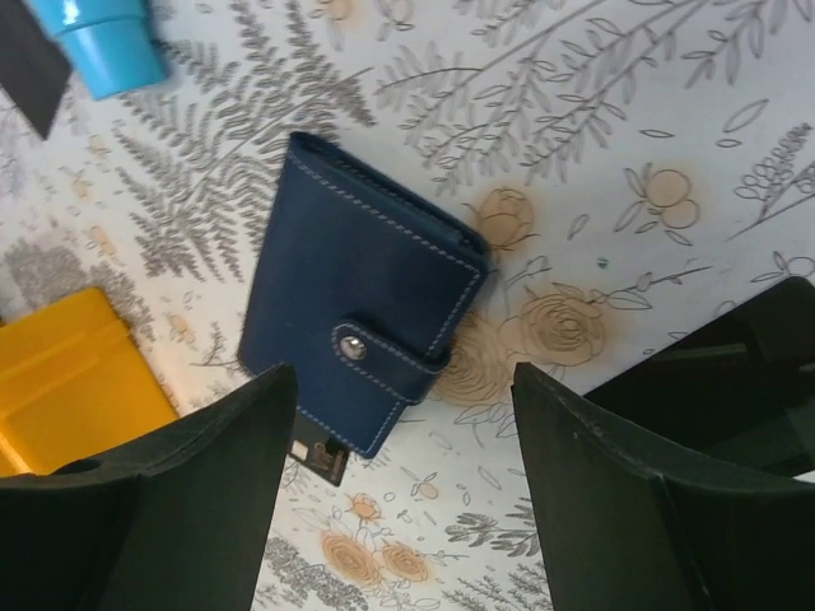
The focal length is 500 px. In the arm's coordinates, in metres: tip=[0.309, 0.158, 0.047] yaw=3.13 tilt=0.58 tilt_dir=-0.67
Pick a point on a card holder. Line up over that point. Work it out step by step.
Card holder: pixel (369, 274)
Where the gripper would land: (431, 344)
Error right in the picture ≈ -0.021 m
Error up in the picture ≈ 0.022 m
Picture right, in the arm's axes = (cos(yaw), sin(yaw)) = (cos(3.13), sin(3.13)) = (-1.000, 0.012)
Picture up, in the arm's axes = (-sin(yaw), cos(yaw)) = (-0.012, -1.000)
Move = error right × picture right + error up × picture up = -0.021 × (-1.000, 0.012) + 0.022 × (-0.012, -1.000) = (0.021, -0.022) m
New position = tip + move = (0.309, 0.158) + (0.021, -0.022) = (0.330, 0.136) m
Distance to move = √(0.021² + (-0.022)²) = 0.030 m
Lined up already (within 0.02 m)? 0.030 ≥ 0.02, so no
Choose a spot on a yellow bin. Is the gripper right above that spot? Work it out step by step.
Yellow bin: pixel (80, 393)
Where the gripper would land: (431, 344)
Error right in the picture ≈ -0.183 m
Error up in the picture ≈ -0.072 m
Picture right, in the arm's axes = (cos(yaw), sin(yaw)) = (cos(3.13), sin(3.13)) = (-1.000, 0.012)
Picture up, in the arm's axes = (-sin(yaw), cos(yaw)) = (-0.012, -1.000)
Move = error right × picture right + error up × picture up = -0.183 × (-1.000, 0.012) + (-0.072) × (-0.012, -1.000) = (0.184, 0.070) m
New position = tip + move = (0.309, 0.158) + (0.184, 0.070) = (0.493, 0.228) m
Distance to move = √(0.184² + 0.070²) = 0.197 m
Lined up (within 0.02 m)? 0.197 ≥ 0.02, so no
